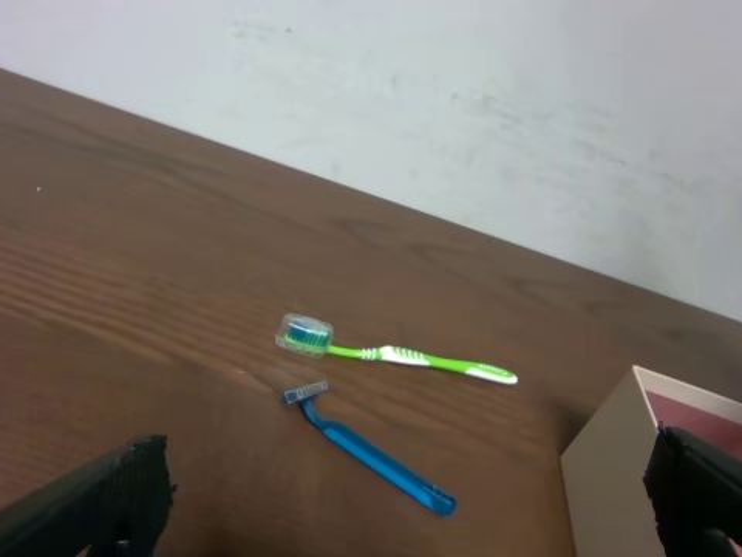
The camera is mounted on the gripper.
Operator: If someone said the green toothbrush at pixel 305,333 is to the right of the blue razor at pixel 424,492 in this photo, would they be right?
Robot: No.
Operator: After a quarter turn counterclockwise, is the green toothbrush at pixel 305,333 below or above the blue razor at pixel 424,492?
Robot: Below.
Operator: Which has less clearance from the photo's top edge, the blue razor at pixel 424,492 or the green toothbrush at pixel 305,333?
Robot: The green toothbrush.
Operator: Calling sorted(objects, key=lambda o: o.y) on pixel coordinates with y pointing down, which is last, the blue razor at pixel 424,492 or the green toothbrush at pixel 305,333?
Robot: The blue razor.
